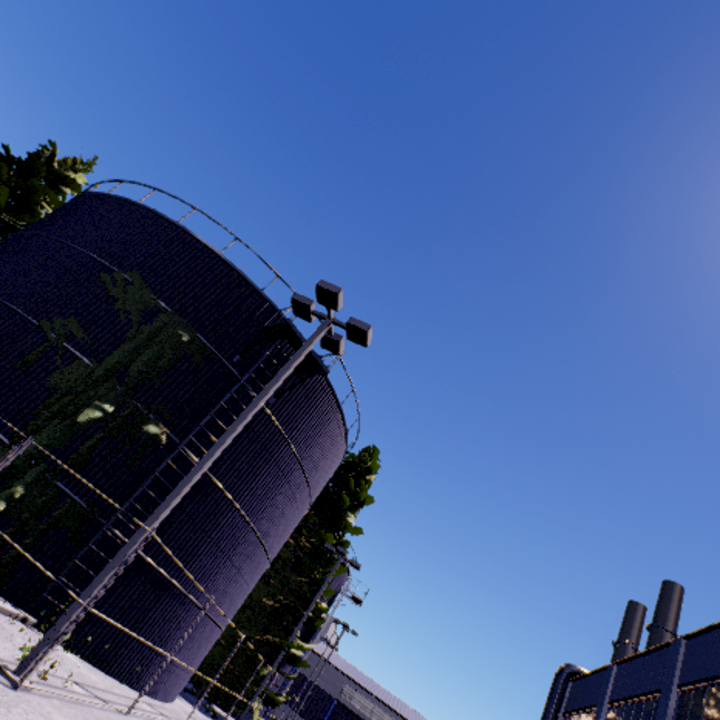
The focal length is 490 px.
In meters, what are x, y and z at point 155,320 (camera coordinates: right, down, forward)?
(-6.90, -1.30, 16.16)

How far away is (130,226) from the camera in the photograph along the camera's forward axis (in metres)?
17.9

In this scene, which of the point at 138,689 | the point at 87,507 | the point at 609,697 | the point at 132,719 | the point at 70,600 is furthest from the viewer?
the point at 609,697

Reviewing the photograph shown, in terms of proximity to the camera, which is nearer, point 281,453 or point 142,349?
point 142,349

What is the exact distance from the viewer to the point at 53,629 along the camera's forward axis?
835 cm

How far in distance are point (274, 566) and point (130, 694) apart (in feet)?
54.2

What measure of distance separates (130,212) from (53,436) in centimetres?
926

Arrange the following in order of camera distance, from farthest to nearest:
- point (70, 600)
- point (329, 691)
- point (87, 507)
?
point (329, 691)
point (87, 507)
point (70, 600)

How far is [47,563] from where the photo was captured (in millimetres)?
12802

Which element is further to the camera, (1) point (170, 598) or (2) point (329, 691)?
(2) point (329, 691)

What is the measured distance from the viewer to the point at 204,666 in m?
24.6

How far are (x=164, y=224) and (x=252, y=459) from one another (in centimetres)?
935

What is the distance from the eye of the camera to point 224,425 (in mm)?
16696

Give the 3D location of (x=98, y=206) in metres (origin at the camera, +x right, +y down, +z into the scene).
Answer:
(-10.35, -6.02, 18.95)

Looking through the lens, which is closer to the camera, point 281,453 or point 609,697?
point 281,453

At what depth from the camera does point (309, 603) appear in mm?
27992

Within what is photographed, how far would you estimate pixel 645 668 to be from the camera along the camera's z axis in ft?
90.2

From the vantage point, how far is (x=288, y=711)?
54.1 metres

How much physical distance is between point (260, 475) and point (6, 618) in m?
8.43

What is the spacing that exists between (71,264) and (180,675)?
590 inches

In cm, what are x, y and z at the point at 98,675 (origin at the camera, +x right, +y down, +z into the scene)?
(-720, 866, 1288)

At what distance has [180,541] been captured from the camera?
50.6 feet

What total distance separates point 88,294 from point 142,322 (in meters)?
2.01
